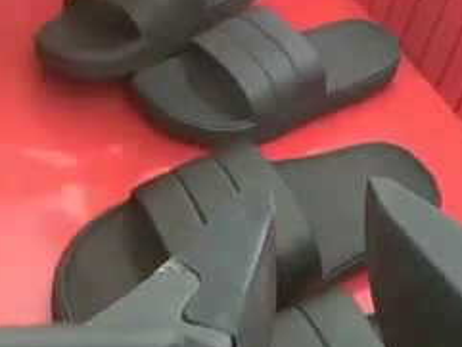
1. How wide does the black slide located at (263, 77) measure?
98 millimeters
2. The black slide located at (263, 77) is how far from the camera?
441 millimeters
